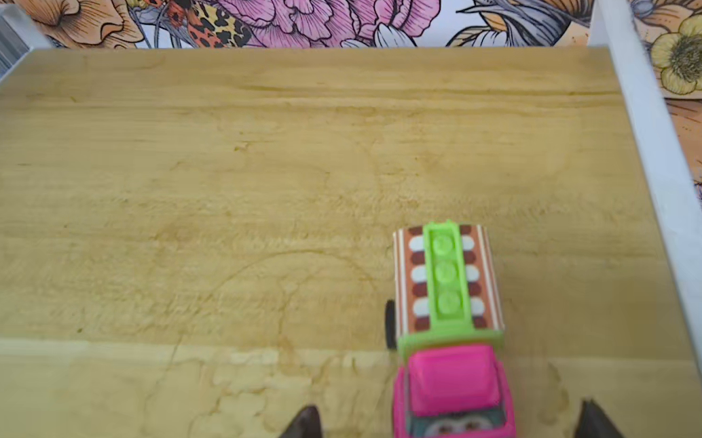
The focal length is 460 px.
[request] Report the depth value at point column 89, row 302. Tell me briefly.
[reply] Estimated at 17.1 centimeters.
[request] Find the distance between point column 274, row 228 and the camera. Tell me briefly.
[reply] 17.1 centimeters or so.
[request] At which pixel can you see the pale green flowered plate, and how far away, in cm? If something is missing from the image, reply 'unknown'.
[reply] unknown
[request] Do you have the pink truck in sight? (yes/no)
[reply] Yes.
